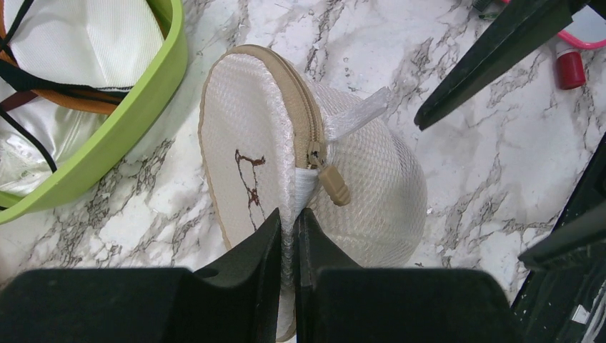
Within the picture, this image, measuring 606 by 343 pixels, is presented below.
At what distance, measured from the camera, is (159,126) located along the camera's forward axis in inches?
13.21

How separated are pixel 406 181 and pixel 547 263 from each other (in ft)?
0.341

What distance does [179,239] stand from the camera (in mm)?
313

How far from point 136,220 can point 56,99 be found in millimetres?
131

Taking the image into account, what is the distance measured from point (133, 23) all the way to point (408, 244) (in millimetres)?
319

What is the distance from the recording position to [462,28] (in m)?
0.349

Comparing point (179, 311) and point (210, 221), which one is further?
point (210, 221)

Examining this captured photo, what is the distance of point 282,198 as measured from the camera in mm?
122

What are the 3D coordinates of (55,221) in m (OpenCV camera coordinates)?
(-0.261, 0.048, 0.319)

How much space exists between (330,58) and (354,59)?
2.7 centimetres

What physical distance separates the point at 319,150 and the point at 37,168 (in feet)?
1.058

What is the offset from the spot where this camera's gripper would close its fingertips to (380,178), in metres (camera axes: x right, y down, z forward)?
(0.049, -0.017, 0.023)

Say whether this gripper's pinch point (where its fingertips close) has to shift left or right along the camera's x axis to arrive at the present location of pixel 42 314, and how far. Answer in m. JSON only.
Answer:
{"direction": "left", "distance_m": 0.019}

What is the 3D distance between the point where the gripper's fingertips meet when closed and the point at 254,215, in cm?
3.1

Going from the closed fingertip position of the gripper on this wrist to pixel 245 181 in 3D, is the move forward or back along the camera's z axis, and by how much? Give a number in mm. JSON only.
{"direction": "forward", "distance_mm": 24}

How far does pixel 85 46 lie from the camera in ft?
0.942

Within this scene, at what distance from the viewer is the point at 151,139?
33.3cm

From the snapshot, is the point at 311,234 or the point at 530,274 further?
the point at 530,274

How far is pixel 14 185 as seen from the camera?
294mm

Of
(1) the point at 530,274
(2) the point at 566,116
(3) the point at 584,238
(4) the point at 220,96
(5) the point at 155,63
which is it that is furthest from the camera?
(2) the point at 566,116

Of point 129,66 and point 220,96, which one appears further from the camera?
point 129,66

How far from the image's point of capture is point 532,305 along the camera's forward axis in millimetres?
294

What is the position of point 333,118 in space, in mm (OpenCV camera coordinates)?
(12, -24, 132)

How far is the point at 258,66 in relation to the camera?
0.146 m

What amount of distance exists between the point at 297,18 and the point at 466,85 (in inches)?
12.13

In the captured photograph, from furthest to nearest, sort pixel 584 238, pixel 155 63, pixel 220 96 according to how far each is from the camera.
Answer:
pixel 155 63 > pixel 220 96 > pixel 584 238

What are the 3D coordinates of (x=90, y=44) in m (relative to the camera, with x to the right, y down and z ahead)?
(-0.205, -0.125, 0.292)
